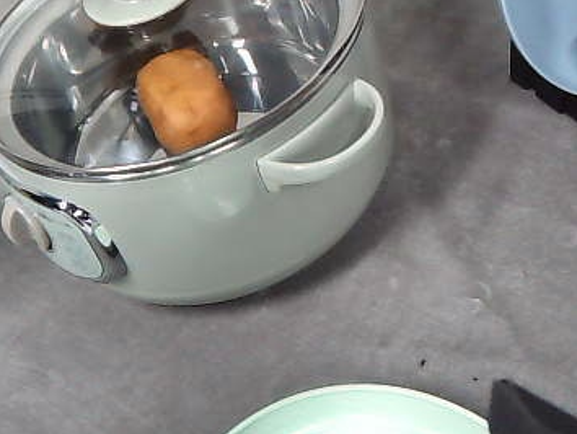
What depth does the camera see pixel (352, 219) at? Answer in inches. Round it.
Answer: 17
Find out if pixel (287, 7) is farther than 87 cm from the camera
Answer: Nope
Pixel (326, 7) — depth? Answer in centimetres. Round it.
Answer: 44
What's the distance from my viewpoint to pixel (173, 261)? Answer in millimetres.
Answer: 403
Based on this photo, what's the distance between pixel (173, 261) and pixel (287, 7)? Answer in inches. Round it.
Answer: 7
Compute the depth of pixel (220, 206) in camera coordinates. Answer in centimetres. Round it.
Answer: 38
